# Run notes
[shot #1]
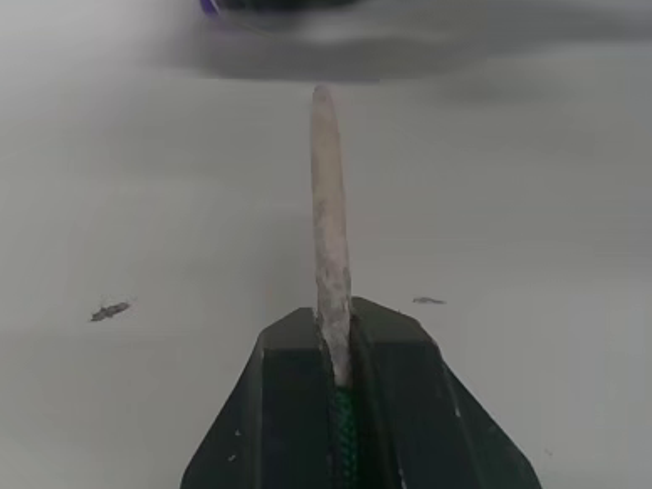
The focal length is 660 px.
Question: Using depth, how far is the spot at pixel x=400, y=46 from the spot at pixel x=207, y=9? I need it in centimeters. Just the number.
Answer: 5.0

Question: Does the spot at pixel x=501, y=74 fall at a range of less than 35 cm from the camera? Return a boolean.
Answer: True

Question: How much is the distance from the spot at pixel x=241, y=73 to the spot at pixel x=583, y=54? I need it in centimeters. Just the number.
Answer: 8.7

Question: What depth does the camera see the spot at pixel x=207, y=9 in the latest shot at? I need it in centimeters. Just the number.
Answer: 16.1

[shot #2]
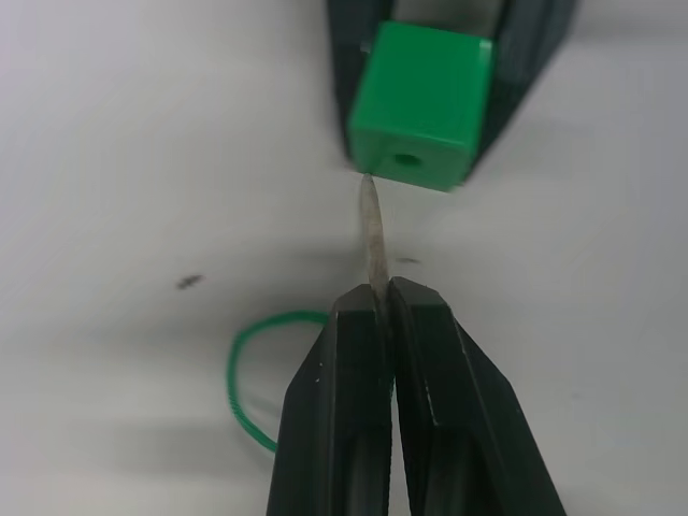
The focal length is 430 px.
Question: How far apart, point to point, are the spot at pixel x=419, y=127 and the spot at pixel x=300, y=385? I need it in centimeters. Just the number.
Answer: 6.0

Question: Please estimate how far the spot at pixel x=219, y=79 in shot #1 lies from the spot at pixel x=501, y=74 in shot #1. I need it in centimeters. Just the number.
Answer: 7.1

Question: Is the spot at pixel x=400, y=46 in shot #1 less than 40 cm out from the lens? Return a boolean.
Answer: True

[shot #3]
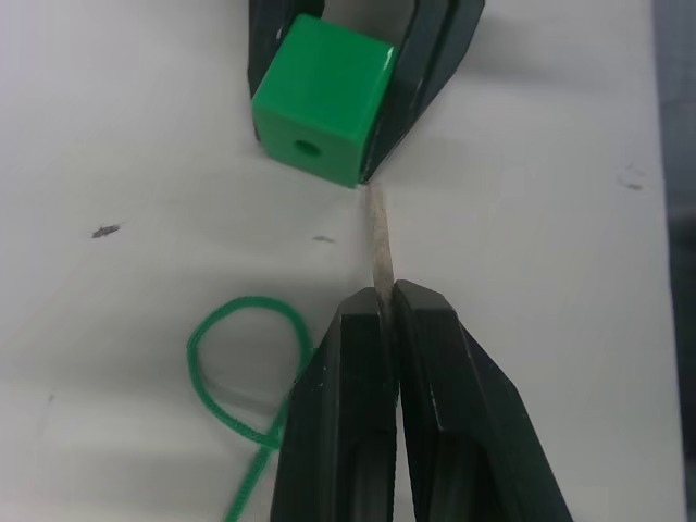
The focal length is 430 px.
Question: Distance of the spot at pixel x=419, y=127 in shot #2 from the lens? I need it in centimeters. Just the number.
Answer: 9.3

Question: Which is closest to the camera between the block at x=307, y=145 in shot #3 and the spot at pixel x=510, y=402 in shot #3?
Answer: spot at pixel x=510, y=402 in shot #3

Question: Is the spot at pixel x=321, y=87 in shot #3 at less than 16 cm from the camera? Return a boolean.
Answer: True

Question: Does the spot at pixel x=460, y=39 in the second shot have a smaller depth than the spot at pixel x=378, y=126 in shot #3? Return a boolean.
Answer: True

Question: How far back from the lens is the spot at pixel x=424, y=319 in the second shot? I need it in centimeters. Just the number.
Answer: 7.2

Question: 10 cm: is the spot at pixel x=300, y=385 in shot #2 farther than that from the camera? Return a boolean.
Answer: False

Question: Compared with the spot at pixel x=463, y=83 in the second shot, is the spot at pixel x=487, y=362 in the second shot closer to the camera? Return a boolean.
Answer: True

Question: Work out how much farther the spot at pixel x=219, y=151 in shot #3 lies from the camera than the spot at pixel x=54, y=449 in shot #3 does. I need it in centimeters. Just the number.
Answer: 2.4

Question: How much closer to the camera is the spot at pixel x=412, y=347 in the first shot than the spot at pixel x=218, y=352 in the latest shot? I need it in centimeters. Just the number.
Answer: 3.9

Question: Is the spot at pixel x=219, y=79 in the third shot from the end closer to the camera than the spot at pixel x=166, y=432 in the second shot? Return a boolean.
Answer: False

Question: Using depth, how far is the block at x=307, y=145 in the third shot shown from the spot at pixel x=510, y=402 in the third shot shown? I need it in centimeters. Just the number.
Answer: 8.0

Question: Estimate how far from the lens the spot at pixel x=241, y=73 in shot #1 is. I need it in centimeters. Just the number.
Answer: 17.0

